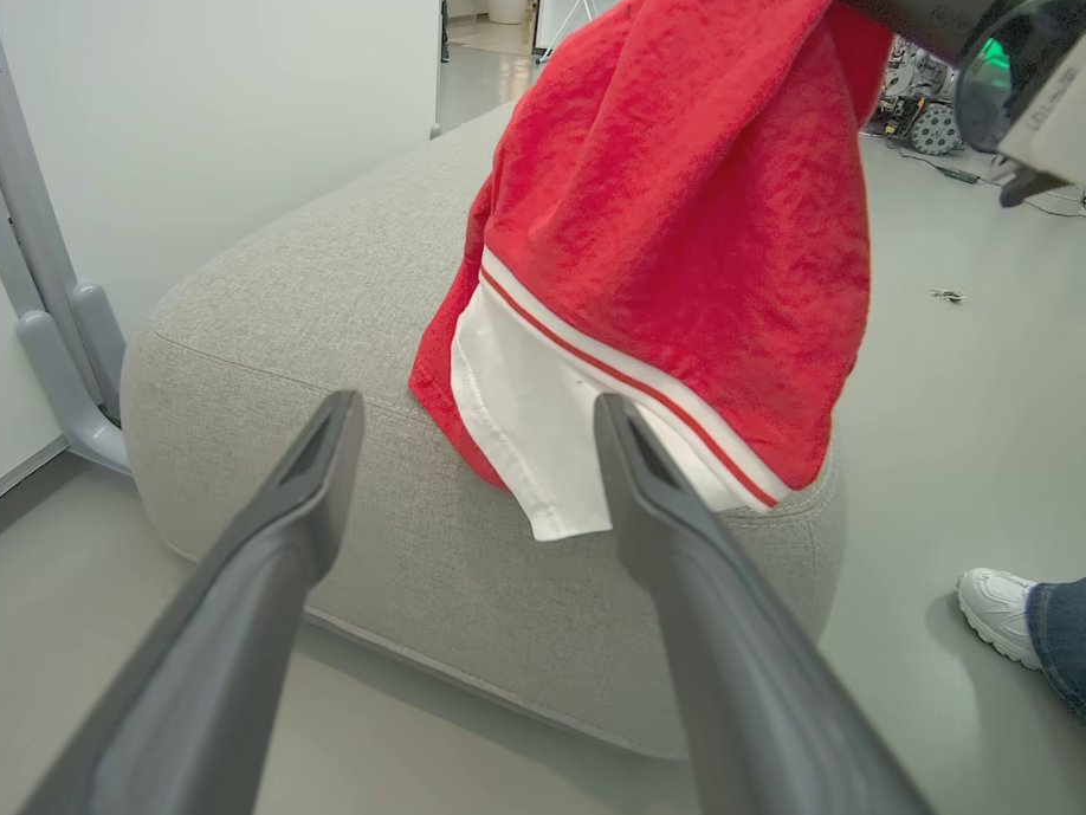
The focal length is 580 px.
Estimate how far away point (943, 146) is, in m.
2.536
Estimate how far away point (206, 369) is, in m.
0.420
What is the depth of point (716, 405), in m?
0.215
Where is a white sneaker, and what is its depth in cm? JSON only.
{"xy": [995, 612], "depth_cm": 60.4}
